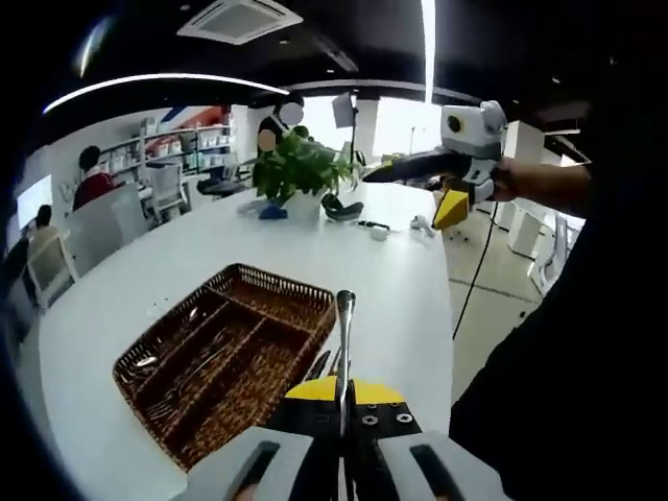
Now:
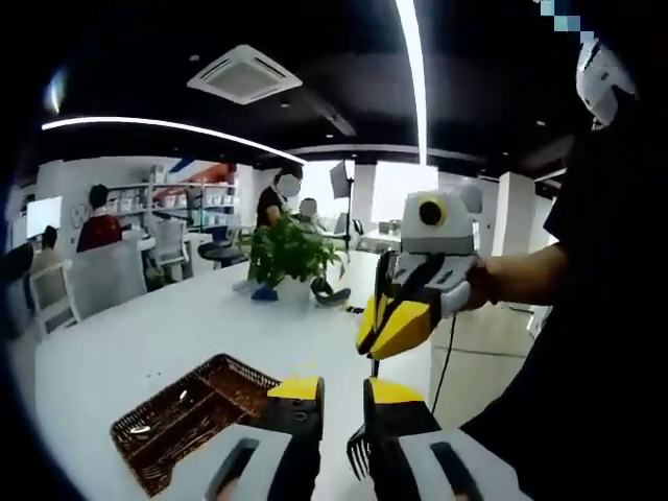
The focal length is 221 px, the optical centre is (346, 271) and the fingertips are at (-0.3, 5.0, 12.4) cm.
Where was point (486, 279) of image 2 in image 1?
[508, 180]
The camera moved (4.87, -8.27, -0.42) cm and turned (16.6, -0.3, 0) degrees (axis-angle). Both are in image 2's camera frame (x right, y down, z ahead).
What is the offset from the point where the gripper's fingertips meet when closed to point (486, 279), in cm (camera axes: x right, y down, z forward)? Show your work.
In image 1: (508, 180)
Lens distortion: too large to triangulate
Estimated depth ≈ 22.5 cm
Right of the camera ≈ 16.8 cm
Down from the camera ≈ 0.9 cm
Offset = (right, down, depth) − fingertips = (16.8, 0.9, 22.5) − (-0.3, 5.0, 12.4) = (17.1, -4.1, 10.1) cm
Between the fingers? no
